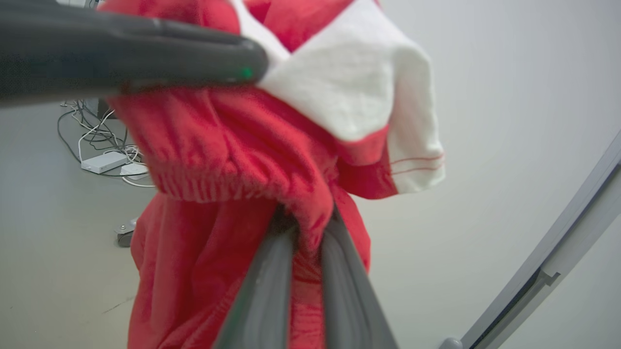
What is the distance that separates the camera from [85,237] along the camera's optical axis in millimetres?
717

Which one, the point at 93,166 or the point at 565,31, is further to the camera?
the point at 93,166

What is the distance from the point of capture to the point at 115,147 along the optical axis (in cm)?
124.4

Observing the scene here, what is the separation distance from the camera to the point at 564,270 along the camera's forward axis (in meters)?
0.45

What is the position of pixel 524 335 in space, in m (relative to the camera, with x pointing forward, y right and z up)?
(0.499, 0.483, -0.368)

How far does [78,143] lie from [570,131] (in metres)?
1.82

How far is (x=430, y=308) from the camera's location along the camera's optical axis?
573 millimetres

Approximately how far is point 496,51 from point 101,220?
1218 mm

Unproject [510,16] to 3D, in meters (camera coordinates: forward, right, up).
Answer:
(0.421, 0.376, 0.293)

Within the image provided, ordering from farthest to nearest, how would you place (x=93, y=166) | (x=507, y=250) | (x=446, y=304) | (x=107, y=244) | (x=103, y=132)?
(x=103, y=132)
(x=93, y=166)
(x=107, y=244)
(x=446, y=304)
(x=507, y=250)

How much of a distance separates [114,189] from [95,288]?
512 millimetres

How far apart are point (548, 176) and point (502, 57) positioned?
248 millimetres

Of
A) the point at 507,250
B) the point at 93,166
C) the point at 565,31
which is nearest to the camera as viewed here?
the point at 565,31

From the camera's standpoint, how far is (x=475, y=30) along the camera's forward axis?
17.65 inches

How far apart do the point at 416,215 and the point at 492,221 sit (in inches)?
5.95

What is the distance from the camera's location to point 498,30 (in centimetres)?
43.3

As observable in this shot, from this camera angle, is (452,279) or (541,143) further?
(452,279)

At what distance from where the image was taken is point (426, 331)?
587mm

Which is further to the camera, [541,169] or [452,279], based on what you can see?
[452,279]

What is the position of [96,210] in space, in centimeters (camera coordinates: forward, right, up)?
(83.6, -77.8, -13.7)

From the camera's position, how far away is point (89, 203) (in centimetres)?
84.7

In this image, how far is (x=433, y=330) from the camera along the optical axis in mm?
580

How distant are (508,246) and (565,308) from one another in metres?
0.17
